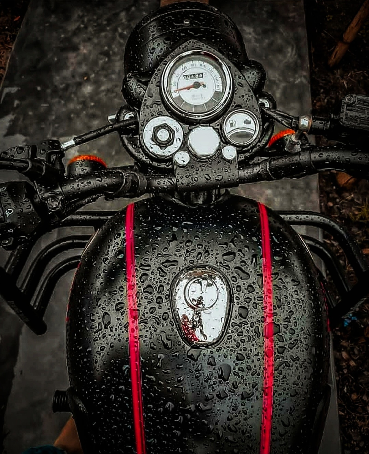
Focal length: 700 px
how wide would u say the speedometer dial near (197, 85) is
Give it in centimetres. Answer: 9.0 cm
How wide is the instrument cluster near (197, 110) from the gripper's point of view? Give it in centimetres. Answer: 17.4 cm
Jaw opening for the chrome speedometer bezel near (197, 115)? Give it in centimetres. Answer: 9.3 cm
